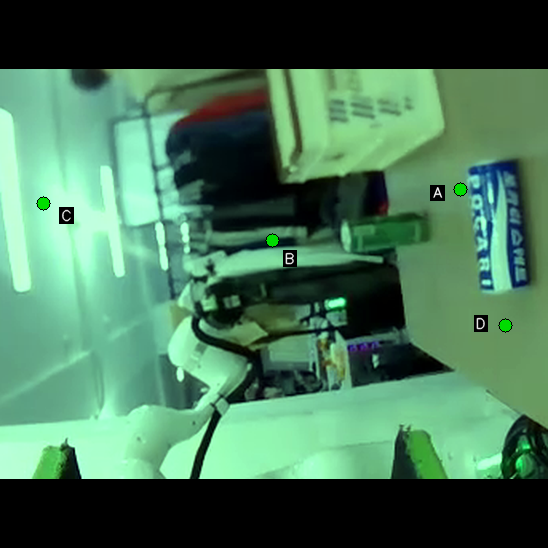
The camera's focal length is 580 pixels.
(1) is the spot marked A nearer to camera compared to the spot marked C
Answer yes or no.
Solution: yes
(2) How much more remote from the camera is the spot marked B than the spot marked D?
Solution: 137 centimeters
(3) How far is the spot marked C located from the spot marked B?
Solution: 208 centimeters
